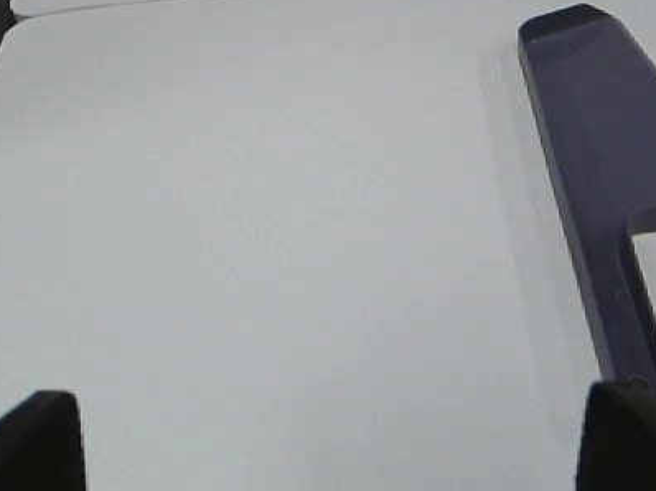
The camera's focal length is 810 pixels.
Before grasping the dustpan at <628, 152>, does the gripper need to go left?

No

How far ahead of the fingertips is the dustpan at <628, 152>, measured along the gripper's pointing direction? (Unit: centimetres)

Around 38.7 centimetres to go.

